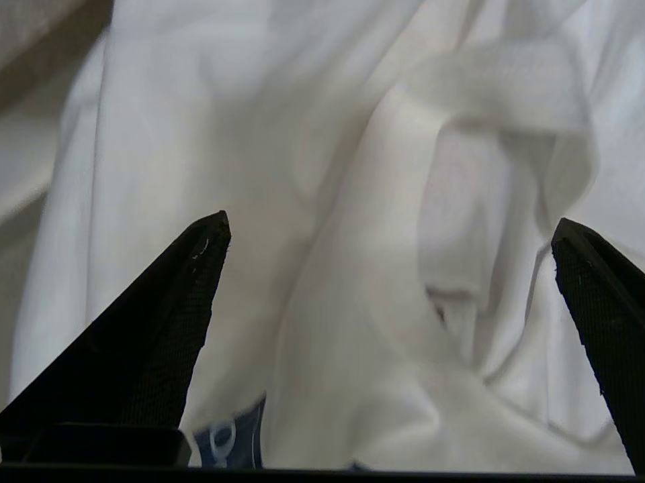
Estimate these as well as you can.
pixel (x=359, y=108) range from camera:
174 mm
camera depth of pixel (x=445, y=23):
175 mm
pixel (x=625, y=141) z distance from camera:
180 mm
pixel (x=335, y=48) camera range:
172 mm
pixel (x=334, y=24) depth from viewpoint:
174 mm
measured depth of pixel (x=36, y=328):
196 mm
